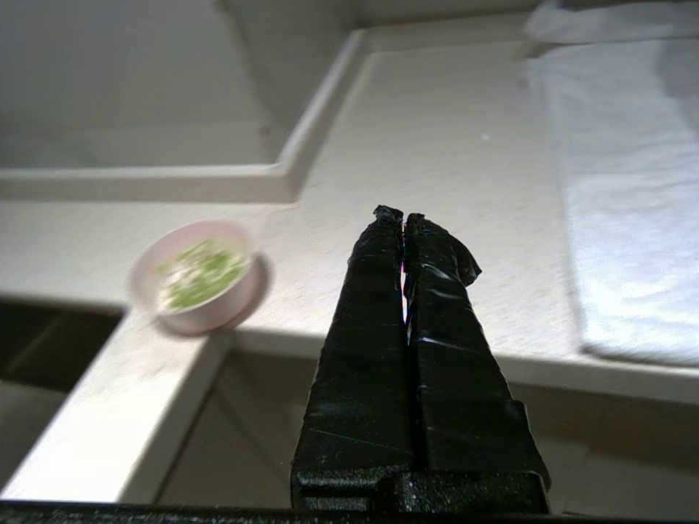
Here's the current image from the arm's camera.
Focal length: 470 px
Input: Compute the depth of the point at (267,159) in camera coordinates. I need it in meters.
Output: around 0.556m
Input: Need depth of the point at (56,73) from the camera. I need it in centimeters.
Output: around 55.4cm
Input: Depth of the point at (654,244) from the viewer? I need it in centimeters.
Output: around 38.5cm
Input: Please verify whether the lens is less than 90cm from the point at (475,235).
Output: yes
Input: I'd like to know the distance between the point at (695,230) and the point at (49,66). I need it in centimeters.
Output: around 68.0cm
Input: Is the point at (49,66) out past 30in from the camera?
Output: no
